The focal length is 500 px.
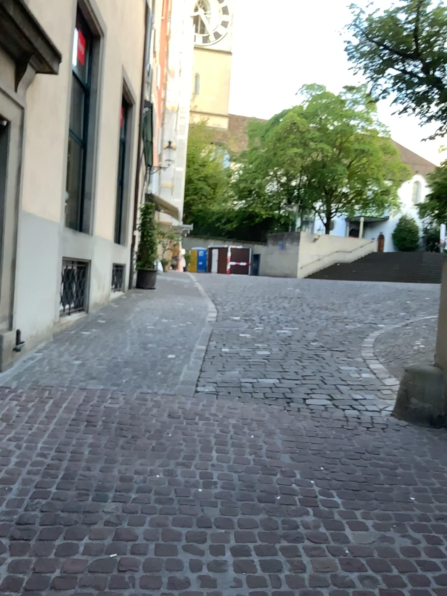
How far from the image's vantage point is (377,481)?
9.89 ft

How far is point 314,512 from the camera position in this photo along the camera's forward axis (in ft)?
8.62

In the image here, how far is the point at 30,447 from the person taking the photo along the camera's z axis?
3195 mm

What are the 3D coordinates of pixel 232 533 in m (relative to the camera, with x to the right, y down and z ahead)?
(0.05, 1.16, 2.39)

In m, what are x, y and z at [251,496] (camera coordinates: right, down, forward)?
(0.16, 1.14, 2.77)

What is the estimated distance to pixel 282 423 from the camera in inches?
155

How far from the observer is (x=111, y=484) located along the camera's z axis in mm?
2789

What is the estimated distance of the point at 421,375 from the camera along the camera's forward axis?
4.02 metres

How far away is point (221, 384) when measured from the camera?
486cm

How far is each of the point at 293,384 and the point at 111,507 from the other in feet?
8.67

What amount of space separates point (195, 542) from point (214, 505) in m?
0.35

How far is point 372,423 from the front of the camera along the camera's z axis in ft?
13.2

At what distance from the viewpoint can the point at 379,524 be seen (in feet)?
8.36

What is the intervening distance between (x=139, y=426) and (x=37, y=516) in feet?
4.19

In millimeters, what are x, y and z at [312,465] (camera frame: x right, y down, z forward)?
(574, 1119, 3197)

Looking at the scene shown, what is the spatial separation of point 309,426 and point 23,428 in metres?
2.13
